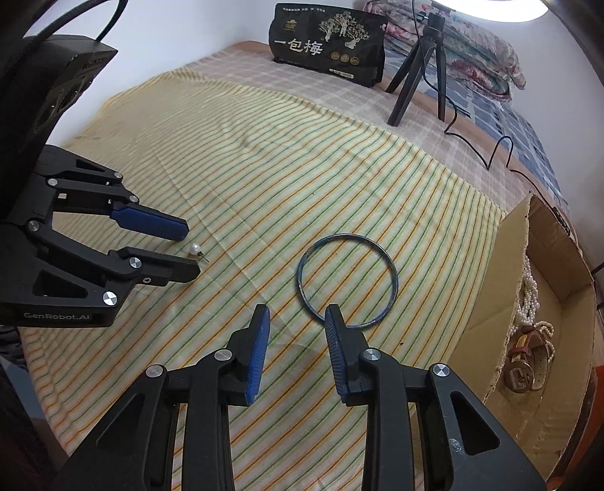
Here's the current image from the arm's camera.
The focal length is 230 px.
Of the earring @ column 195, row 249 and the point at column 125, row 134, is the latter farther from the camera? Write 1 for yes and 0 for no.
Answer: 1
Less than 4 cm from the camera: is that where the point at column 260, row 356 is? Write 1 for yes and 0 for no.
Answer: 0
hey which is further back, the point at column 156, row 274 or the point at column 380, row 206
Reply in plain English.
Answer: The point at column 380, row 206, I'd say.
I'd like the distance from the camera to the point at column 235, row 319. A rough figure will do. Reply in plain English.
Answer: Somewhere near 14 cm.
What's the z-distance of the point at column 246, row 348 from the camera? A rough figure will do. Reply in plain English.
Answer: The depth is 8 cm.
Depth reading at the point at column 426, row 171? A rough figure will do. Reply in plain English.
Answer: It's roughly 21 cm from the lens.
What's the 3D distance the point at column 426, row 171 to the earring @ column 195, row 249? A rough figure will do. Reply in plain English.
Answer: Estimated: 23 cm.
